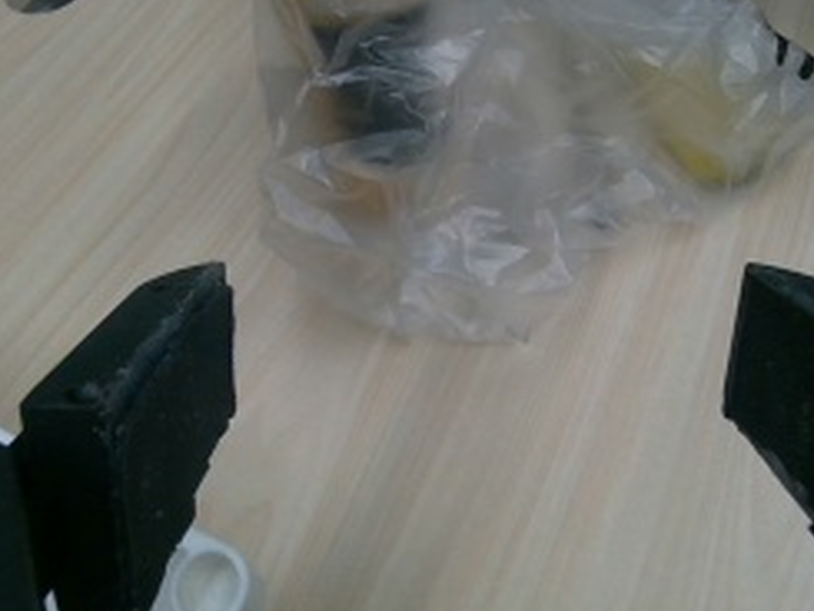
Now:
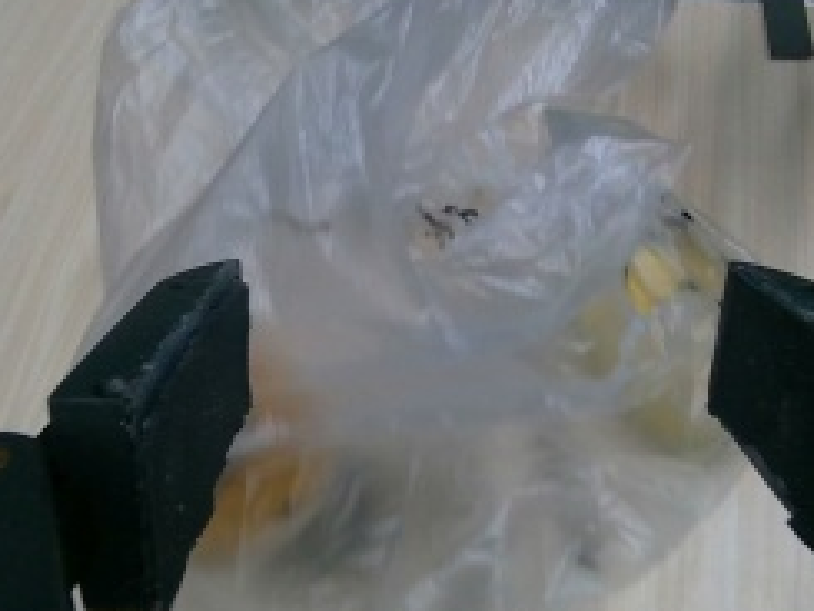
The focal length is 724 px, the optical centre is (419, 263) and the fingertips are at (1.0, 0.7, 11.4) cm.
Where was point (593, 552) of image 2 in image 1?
[605, 220]
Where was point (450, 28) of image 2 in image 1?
out of view
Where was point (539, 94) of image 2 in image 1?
out of view
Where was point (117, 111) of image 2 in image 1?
out of view
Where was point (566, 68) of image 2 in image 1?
out of view
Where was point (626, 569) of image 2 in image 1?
[635, 239]
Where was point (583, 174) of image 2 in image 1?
out of view
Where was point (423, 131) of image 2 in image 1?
out of view
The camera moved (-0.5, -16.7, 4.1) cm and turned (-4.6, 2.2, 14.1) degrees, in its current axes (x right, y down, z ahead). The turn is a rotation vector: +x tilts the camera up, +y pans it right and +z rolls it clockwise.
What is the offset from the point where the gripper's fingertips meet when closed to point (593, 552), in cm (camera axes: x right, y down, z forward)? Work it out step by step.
Same point in image 1: (605, 220)
Lens distortion: small
With the camera's turn undone = (605, 220) rotated by (4.6, -2.2, -14.1) degrees = (555, 122)
Disparity in y = 122 - 552 = -430 px
Pixels from centre = 122 - 263 = -141 px
Depth = (focal length · move down - pixels from centre · move ahead) / disparity = (724 · (-16.7) - (-141) · 4.1) / (-430) = (-12090.8 - (-578.1)) / (-430) = -11512.7 / (-430) = 26.8 cm
Right of the camera ≈ 6.5 cm
Down from the camera ≈ 10.8 cm
Offset = (right, down, depth) - fingertips = (6.5, 10.8, 26.8) - (1.0, 0.7, 11.4) = (5.5, 10.1, 15.4) cm
Between the fingers? no
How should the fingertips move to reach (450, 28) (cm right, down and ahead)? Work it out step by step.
Same point in image 1: out of view, so can't triangulate
Estimated depth ≈ 20.0 cm
Right of the camera = (x - centre x) · depth / focal length = (450 - 419) · 20.0 / 724 = 0.9 cm
Down from the camera = (y - centre y) · depth / focal length = (28 - 263) · 20.0 / 724 = -6.5 cm
Offset = (right, down, depth) - fingertips = (0.9, -6.5, 20.0) - (1.0, 0.7, 11.4) = (-0.1, -7.2, 8.6) cm
Between the fingers? no
